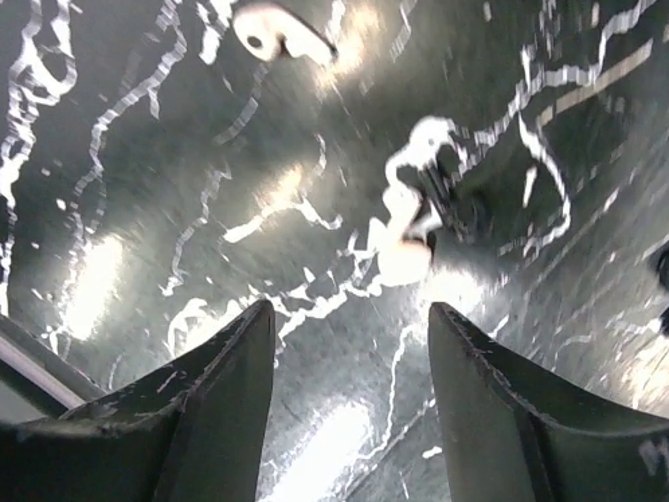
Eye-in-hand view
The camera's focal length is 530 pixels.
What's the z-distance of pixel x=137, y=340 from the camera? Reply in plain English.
Pixel x=137, y=340 sits 25 centimetres from the camera.

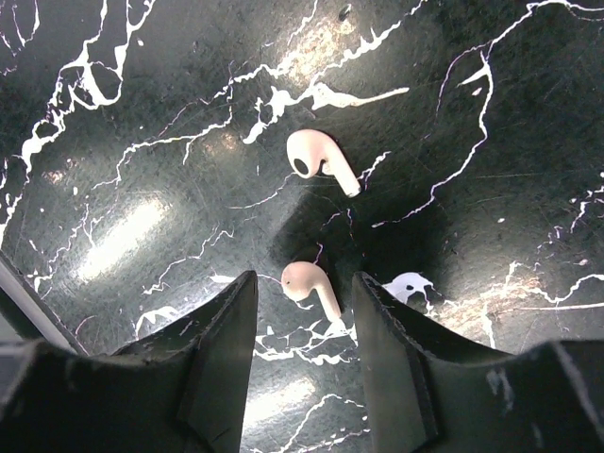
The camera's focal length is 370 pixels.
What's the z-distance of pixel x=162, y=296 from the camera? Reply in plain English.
Pixel x=162, y=296 sits 19 centimetres from the camera.

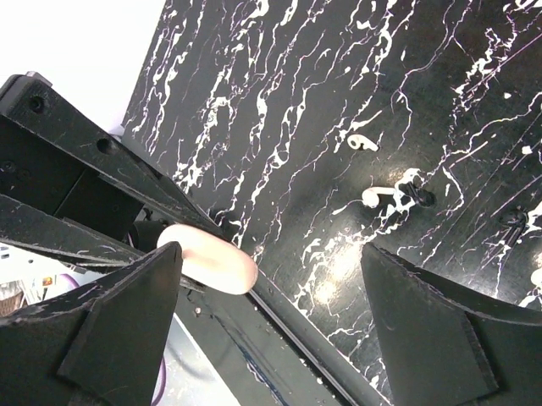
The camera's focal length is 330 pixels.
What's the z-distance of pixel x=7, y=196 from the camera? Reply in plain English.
Pixel x=7, y=196 sits 16 centimetres from the camera.

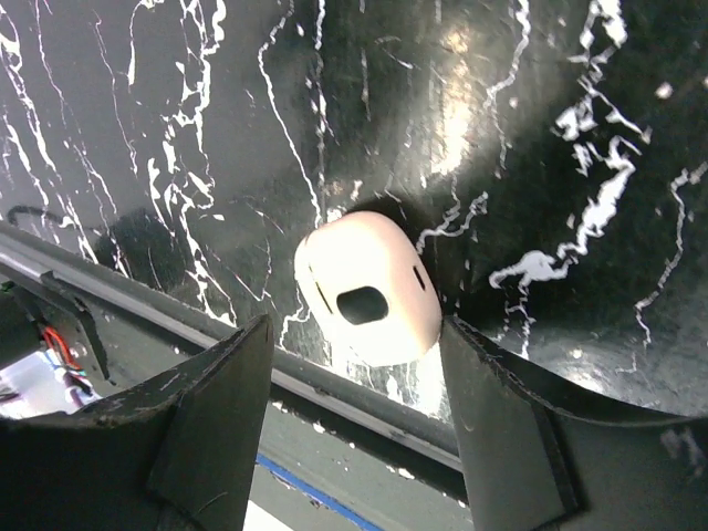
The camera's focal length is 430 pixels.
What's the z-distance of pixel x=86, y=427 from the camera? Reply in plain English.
Pixel x=86, y=427 sits 5 centimetres from the camera.

